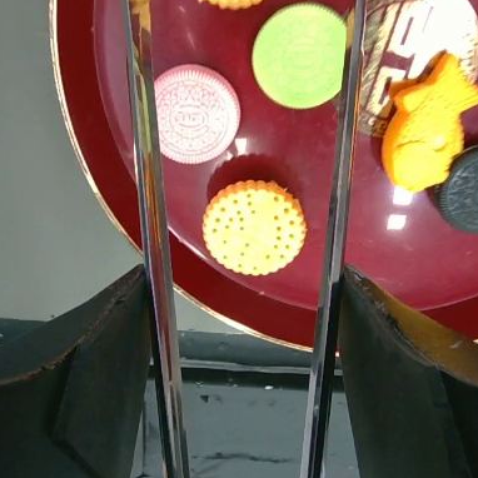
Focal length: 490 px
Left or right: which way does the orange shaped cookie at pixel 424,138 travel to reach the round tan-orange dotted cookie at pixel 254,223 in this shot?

left

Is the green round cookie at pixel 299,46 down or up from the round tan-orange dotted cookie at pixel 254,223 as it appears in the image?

up

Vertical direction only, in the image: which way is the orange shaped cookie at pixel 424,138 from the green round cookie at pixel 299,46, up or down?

down

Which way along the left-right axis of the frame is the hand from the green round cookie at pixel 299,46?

left

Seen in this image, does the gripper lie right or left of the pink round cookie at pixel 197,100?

right

